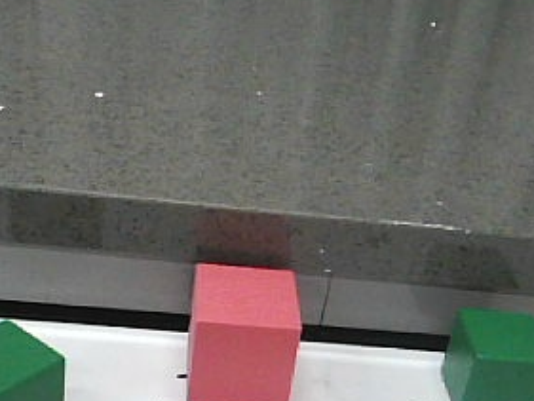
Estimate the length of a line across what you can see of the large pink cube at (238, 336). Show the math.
True size ≈ 6.0 cm
Edges: (191, 333), (299, 342)
Apparent size = sqrt((299 - 191)^2 + (342 - 333)^2) = 108 px
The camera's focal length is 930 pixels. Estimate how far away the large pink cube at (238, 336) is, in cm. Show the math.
Distance = focal length * true size / apparent size = 930 * 6.0 / 108 = 51.7 cm
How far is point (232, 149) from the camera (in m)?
0.63
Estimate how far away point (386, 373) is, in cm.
59.0
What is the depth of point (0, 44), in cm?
73.7
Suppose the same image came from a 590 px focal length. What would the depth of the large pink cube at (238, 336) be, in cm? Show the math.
Distance = focal length * true size / apparent size = 590 * 6.0 / 108 = 32.8 cm
